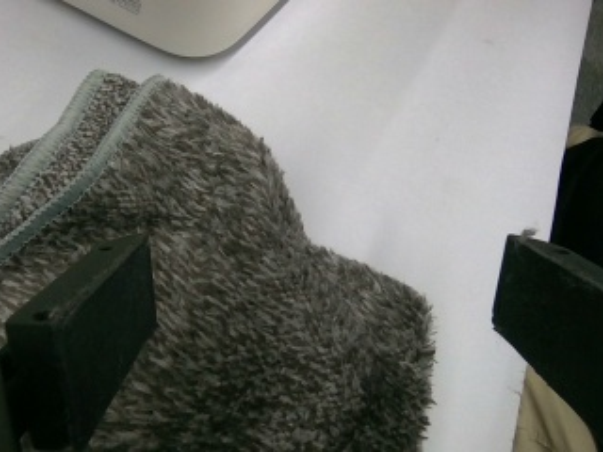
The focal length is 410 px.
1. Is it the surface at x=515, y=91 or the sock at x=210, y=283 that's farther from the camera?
the surface at x=515, y=91
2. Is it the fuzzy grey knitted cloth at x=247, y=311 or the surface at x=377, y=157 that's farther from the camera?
the surface at x=377, y=157
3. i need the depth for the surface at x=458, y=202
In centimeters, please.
Roughly 20 centimeters.
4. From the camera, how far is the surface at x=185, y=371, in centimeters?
Around 10 centimeters.
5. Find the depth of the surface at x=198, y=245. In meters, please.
The camera is 0.13 meters from the surface at x=198, y=245.
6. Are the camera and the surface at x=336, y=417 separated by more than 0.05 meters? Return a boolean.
True
